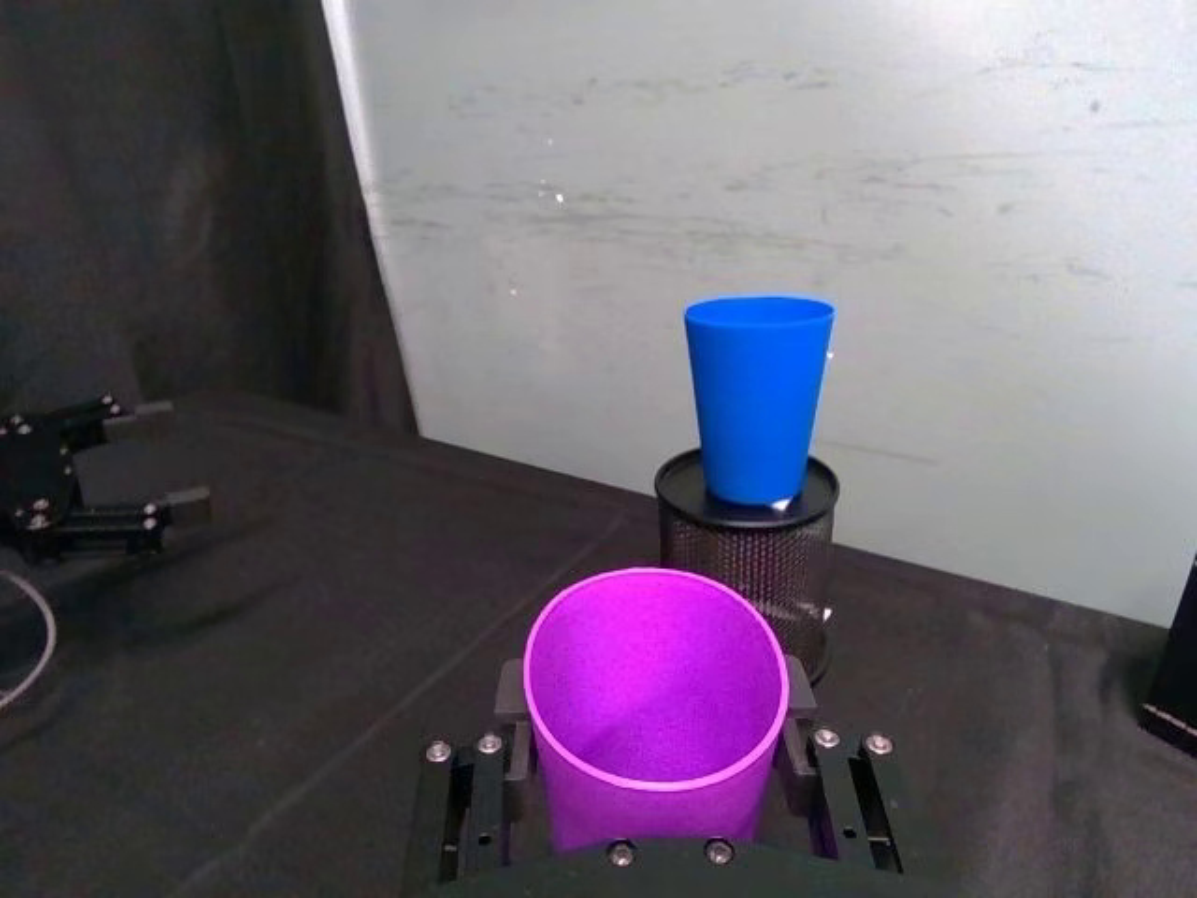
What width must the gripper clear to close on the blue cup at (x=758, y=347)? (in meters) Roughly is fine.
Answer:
Roughly 0.05 m.
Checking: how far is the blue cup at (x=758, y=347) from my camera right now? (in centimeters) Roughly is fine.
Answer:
Roughly 29 cm from the viewpoint.
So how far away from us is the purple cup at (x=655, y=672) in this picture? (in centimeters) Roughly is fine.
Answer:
It's 17 cm away.
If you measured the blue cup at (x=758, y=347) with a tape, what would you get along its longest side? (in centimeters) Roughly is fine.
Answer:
I make the blue cup at (x=758, y=347) about 10 cm.
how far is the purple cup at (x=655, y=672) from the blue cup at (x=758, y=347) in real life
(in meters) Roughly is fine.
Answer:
Best guess: 0.16 m.
